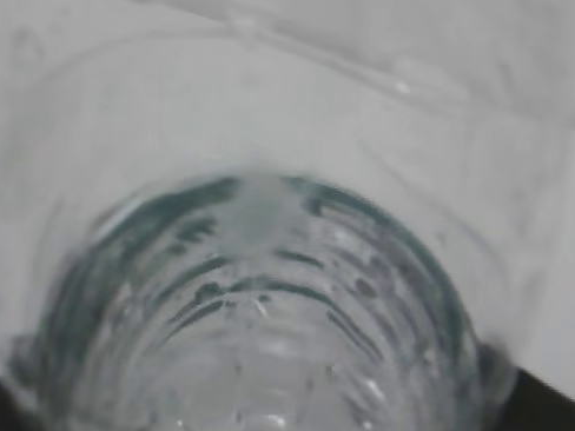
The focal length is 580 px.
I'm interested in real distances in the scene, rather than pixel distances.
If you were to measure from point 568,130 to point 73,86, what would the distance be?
1.019ft

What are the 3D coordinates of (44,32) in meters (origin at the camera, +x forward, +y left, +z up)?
(0.341, 0.148, 0.112)

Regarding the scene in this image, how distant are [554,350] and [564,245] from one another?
0.071 meters

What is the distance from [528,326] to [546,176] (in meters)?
0.122

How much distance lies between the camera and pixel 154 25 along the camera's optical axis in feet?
1.159

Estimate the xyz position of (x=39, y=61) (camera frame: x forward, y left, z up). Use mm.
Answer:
(321, 141, 88)

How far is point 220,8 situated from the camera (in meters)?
0.377

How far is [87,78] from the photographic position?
1.023ft

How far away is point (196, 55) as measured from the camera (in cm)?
33.8

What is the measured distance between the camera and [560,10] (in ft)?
1.210

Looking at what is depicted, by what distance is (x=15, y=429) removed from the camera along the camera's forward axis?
68mm

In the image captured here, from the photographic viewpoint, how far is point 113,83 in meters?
0.311

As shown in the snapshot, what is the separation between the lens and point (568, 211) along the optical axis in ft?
1.065

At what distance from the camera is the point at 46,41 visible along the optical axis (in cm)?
33.4

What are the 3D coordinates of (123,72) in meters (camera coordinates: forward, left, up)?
(0.317, 0.092, 0.080)

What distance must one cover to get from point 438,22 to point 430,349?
33.5cm
